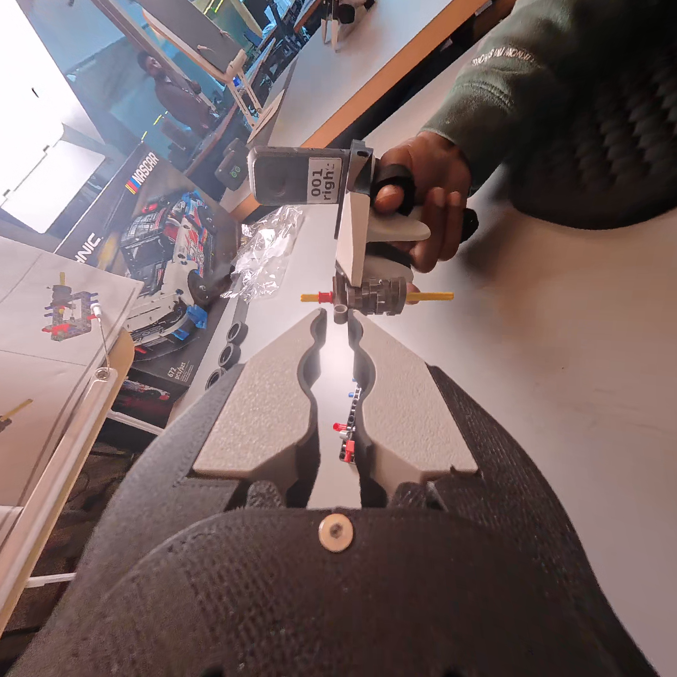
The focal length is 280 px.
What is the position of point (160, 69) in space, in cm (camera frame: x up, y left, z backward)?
(346.3, 229.5, -366.4)

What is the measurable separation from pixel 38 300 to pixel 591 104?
0.55 metres

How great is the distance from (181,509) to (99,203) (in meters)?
0.60

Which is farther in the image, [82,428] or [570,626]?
[82,428]

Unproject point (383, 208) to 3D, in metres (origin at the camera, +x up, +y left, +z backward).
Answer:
(0.085, -0.029, -0.186)

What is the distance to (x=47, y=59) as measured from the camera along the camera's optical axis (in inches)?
14.86

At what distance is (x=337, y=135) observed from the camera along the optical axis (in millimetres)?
553

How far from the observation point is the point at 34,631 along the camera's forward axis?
4.616ft

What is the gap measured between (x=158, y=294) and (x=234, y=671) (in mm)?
582

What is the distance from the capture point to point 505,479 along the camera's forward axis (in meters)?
0.06

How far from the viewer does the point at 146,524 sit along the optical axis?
55 mm

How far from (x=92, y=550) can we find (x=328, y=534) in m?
0.04

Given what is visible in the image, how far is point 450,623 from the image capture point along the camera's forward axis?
0.133ft

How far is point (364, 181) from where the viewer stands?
18.2cm

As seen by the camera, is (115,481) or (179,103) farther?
(179,103)

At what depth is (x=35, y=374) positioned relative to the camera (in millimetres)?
263

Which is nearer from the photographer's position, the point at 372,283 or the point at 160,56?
the point at 372,283
